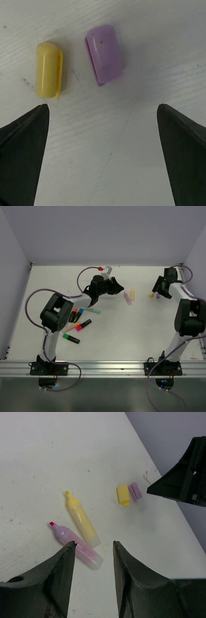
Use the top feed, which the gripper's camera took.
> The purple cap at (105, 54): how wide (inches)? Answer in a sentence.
The purple cap at (105, 54) is approximately 1.0 in in width.
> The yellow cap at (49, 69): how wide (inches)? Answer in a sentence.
The yellow cap at (49, 69) is approximately 0.8 in in width.
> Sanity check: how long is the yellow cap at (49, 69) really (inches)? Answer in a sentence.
Lengthwise, the yellow cap at (49, 69) comes in at around 1.6 in.
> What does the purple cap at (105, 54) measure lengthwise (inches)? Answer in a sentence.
At its longest, the purple cap at (105, 54) measures roughly 1.6 in.
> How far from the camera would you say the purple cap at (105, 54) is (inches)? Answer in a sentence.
Seen from the camera, the purple cap at (105, 54) lies at a depth of 7.2 in.
